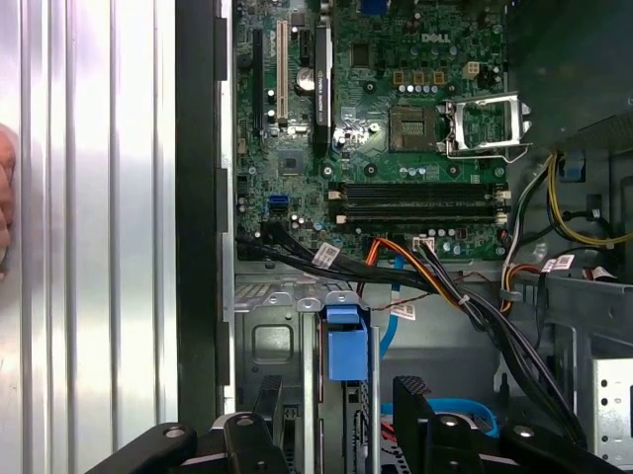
<question>Give the depth of the green motherboard at [396, 118] relative to the camera.
1: 0.64 meters
2: 0.35 meters
3: 1.17 meters</question>
<answer>2</answer>
<question>Does the grey sheet-metal drive cage at [273, 340] fall at a range of less than 0.19 meters from the camera?
1: Yes
2: No</question>
<answer>2</answer>
<question>Find the depth of the disk at [346, 349].
1: 0.21 meters
2: 0.10 meters</question>
<answer>1</answer>
<question>Looking at this photo, what's the depth of the surface at [131, 230]?
1: 0.36 meters
2: 0.26 meters</question>
<answer>1</answer>
<question>How far is the surface at [166, 450] from where the picture was taken?
1: 0.09 meters
2: 0.06 meters
3: 0.14 meters
4: 0.04 meters</question>
<answer>1</answer>
<question>The surface at [227, 220] is less than 0.28 meters from camera, true?
1: No
2: Yes</question>
<answer>2</answer>
<question>Measure how far the disk at [346, 349] and the surface at [311, 103] are from each other.
1: 0.03 meters
2: 0.12 meters
3: 0.23 meters
4: 0.06 meters</question>
<answer>3</answer>
<question>distance the green motherboard at [396, 118] and the grey sheet-metal drive cage at [273, 340]
1: 0.47 meters
2: 0.23 meters</question>
<answer>2</answer>
